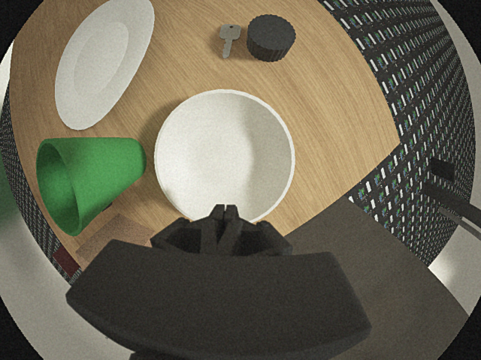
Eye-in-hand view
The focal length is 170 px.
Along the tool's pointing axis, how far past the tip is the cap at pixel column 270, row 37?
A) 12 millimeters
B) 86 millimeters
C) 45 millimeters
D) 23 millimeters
C
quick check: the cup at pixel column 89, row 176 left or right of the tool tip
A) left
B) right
A
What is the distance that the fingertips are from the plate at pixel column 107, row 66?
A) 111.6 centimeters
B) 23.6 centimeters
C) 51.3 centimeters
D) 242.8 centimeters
B
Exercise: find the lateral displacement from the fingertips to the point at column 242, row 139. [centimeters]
1.1 centimeters to the right
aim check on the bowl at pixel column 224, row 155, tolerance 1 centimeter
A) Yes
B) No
B
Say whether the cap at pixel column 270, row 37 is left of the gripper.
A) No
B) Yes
A
